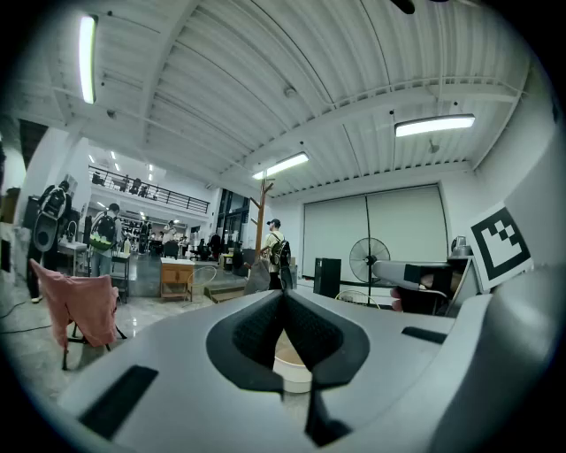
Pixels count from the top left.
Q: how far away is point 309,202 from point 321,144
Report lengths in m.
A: 2.20 m
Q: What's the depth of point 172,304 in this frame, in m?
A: 2.04 m
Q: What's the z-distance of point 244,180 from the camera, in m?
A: 3.87 m
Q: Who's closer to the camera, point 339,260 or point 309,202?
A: point 339,260
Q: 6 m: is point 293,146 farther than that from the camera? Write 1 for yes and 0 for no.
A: 0
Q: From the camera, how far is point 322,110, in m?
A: 1.62 m
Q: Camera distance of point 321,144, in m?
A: 2.35 m
